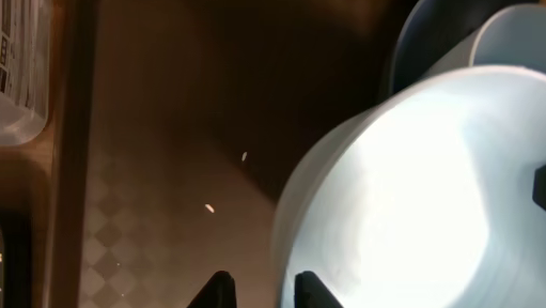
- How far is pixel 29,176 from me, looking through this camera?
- Approx. 189 millimetres
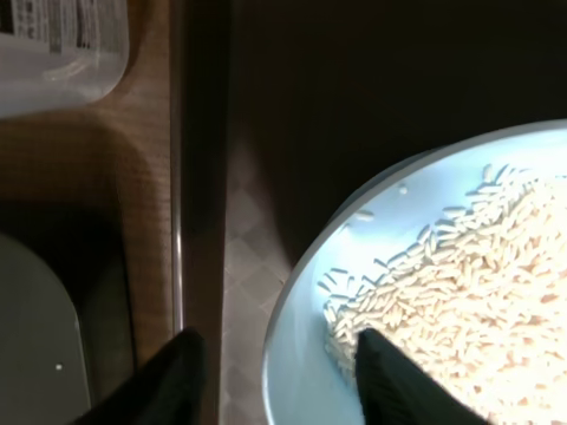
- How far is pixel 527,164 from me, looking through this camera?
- Approx. 112 millimetres
